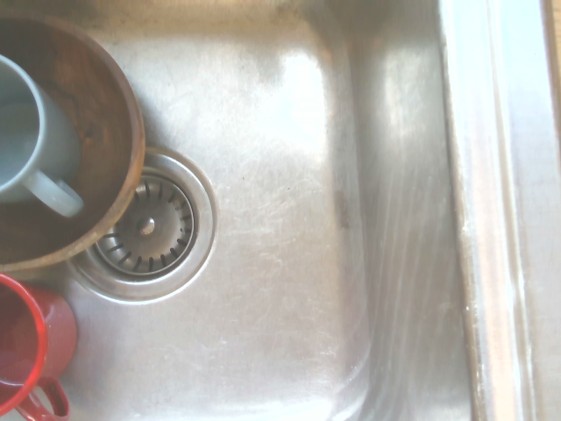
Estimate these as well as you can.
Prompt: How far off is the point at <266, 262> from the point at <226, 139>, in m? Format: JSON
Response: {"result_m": 0.101}

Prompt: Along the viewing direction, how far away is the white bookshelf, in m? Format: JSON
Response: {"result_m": null}

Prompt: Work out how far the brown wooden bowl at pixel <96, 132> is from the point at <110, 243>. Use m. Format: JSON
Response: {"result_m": 0.085}

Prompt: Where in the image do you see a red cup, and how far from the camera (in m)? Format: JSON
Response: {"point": [27, 351], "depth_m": 0.392}

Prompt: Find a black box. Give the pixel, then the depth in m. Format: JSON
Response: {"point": null, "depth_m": null}

